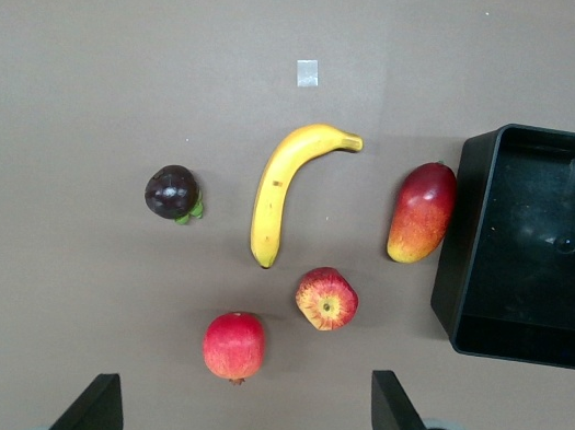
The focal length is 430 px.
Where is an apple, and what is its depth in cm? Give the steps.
Pixel: (328, 299)
Opposite edges: (304, 274), (347, 323)
Apparent span = √((347 − 304)² + (323 − 274)²) = 65 px
True span ≈ 7.4 cm
Distance = focal length × true span / apparent span = 430 × 7.4 / 65 = 49.0 cm
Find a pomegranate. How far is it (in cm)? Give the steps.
Pixel: (234, 337)
Opposite edges: (233, 312), (233, 383)
Apparent span = 383 − 312 = 71 px
True span ≈ 8.3 cm
Distance = focal length × true span / apparent span = 430 × 8.3 / 71 = 50.3 cm
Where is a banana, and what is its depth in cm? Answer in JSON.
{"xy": [308, 142], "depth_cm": 47.2}
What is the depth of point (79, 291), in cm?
54.4
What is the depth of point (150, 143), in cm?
51.2
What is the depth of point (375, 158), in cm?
51.0
